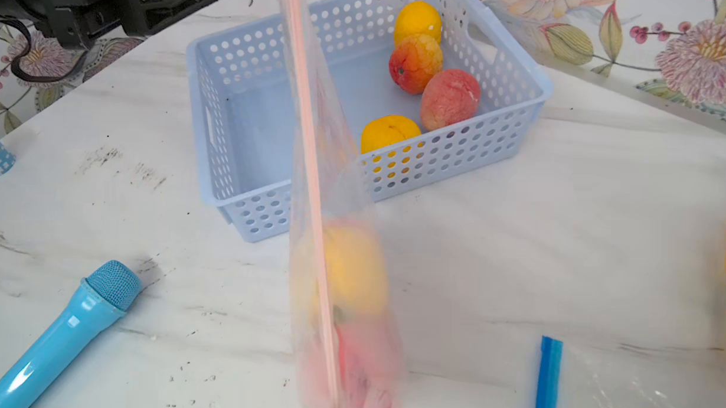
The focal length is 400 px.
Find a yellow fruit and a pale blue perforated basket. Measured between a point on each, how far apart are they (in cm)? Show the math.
Yellow fruit: at (419, 19), depth ~ 48.4 cm
Pale blue perforated basket: at (238, 63), depth ~ 52.1 cm
Offset across the image ~ 23.3 cm
Depth offset = 52.1 - 48.4 = 3.7 cm
Total distance = sqrt(offset across the image**2 + depth offset**2) = sqrt(23.3**2 + 3.7**2) = 23.6 cm
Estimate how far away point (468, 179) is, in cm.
42.6
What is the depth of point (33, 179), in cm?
52.1
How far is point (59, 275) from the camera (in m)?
0.435
